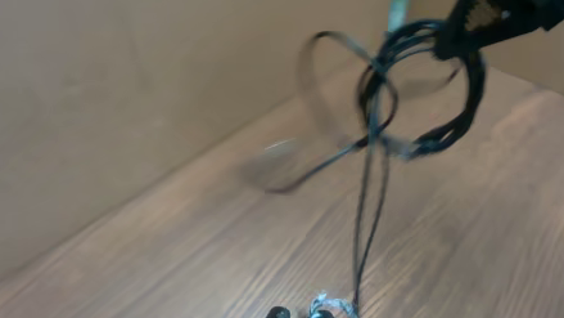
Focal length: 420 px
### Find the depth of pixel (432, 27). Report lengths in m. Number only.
0.355

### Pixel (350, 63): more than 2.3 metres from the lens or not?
No

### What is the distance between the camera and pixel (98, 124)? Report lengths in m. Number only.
0.610

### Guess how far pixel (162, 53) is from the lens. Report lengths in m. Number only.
0.633

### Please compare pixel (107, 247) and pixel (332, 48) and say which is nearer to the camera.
pixel (107, 247)

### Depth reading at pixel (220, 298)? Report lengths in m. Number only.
0.576

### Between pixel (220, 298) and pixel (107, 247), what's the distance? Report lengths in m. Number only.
0.199

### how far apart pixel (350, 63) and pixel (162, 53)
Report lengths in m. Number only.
0.516

